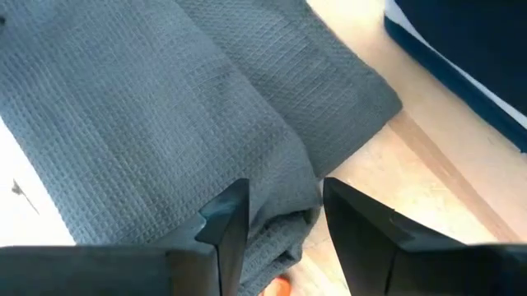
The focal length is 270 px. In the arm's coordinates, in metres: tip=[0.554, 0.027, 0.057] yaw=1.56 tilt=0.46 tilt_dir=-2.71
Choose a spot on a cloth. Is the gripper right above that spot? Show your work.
Cloth: at (161, 105)
Where the gripper would land: (295, 186)
Error right in the picture ≈ -0.073 m
Error up in the picture ≈ 0.043 m
Picture right, in the arm's axes = (cos(yaw), sin(yaw)) = (cos(1.56), sin(1.56)) = (0.011, 1.000)
Picture up, in the arm's axes = (-sin(yaw), cos(yaw)) = (-1.000, 0.011)
Move = error right * picture right + error up * picture up = -0.073 * (0.011, 1.000) + 0.043 * (-1.000, 0.011) = (-0.044, -0.073) m
New position = tip + move = (0.554, 0.027) + (-0.044, -0.073) = (0.510, -0.046) m
Length of the move = sqrt((-0.044)^2 + (-0.073)^2) = 0.085 m
Lined up (within 0.02 m)? 0.085 >= 0.02, so no
